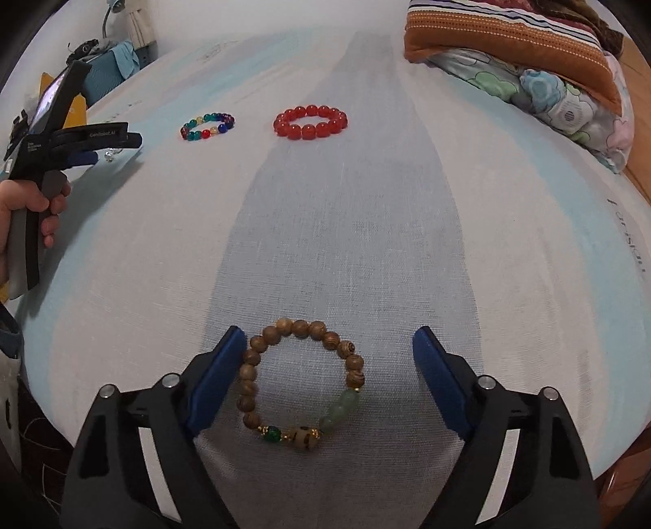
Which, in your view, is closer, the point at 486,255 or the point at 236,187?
the point at 486,255

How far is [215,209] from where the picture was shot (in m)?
0.155

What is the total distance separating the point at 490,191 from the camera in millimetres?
178

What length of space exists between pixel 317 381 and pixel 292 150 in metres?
0.177

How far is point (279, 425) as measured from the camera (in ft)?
0.298

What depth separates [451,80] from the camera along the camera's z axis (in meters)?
0.458

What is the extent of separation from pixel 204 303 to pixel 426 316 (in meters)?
0.115

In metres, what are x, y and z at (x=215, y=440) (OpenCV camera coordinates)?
(-0.053, 0.079, 0.084)

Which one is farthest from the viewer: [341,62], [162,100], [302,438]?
[341,62]

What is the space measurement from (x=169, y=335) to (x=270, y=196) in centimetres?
10.8

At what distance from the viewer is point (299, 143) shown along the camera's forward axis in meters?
0.200

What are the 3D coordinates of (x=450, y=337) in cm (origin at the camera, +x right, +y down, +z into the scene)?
(6.0, 3.6, 11.3)

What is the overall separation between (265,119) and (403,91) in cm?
24.0

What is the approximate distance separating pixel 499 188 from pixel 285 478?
0.256 m

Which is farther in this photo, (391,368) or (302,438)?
(391,368)

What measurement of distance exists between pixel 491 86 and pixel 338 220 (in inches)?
27.52

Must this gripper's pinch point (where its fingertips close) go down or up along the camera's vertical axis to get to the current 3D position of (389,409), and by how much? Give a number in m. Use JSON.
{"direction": "down", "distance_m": 0.027}

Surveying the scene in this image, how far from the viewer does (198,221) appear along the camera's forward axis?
0.149 m

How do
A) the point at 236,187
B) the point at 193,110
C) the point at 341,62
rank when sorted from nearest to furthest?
the point at 236,187 < the point at 193,110 < the point at 341,62

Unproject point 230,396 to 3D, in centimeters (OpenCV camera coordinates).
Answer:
(-4.7, 6.0, 9.6)

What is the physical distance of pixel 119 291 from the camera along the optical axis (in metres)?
0.119

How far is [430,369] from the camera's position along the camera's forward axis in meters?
0.089

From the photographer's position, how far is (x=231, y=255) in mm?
136

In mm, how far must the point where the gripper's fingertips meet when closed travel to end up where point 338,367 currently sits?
25

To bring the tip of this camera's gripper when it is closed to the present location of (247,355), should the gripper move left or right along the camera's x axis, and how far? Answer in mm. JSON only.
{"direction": "left", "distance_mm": 40}

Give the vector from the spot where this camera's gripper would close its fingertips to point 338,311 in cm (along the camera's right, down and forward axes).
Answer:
(0.2, -1.4, -0.8)
